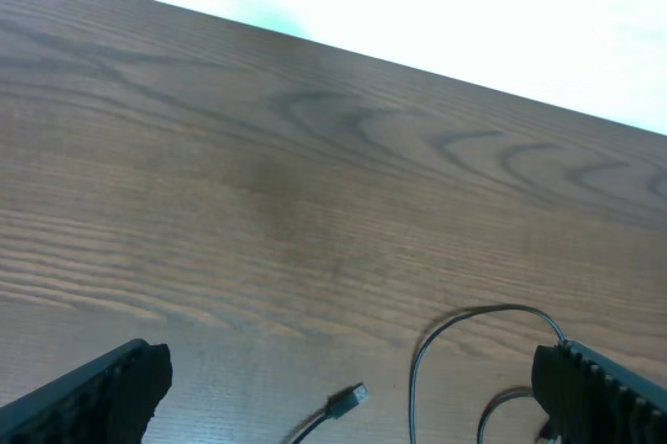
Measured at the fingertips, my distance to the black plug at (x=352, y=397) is 32.5cm.
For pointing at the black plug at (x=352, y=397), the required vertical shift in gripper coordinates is down.
